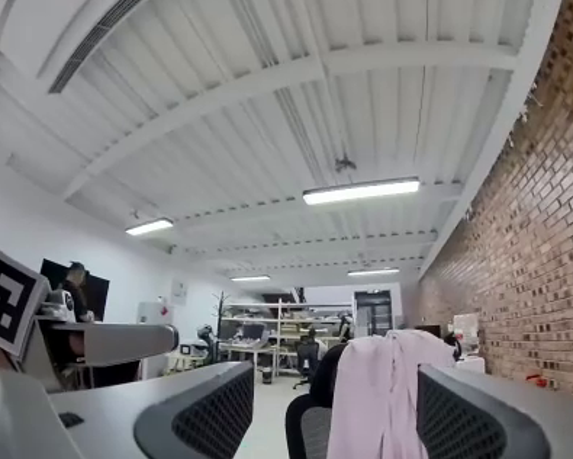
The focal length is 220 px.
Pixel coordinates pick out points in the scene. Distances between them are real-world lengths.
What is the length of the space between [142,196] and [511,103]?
4.533 m

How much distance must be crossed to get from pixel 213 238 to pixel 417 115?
4313 millimetres

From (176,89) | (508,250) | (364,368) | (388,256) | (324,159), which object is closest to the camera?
(364,368)

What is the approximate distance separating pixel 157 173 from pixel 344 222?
9.575ft

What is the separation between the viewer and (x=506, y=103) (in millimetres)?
1003

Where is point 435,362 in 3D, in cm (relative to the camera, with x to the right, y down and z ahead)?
(30.0, 27.5, 33.3)

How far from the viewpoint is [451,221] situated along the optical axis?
252.6 cm

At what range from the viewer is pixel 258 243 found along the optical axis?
4.807 m

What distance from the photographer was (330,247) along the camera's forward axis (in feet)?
14.611

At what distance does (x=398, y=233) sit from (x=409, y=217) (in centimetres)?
64.1

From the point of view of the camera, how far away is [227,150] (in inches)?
94.49

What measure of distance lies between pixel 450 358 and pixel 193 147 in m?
2.730

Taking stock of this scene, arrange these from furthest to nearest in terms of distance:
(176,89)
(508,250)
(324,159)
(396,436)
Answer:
(324,159) > (176,89) > (508,250) > (396,436)

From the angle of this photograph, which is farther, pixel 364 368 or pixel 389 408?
pixel 364 368

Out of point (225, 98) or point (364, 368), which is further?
point (225, 98)

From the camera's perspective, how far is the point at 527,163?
2.937 feet

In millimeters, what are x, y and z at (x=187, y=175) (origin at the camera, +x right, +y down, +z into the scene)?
(-1288, -709, 2829)

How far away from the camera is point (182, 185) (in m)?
3.049

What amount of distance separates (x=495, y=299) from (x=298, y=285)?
434.0cm

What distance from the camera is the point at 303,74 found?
139.4 cm

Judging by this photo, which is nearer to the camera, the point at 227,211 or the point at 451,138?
the point at 451,138

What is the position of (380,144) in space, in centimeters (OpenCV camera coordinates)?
(92.3, -89.0, 203.5)

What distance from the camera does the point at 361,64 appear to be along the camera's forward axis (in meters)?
1.242
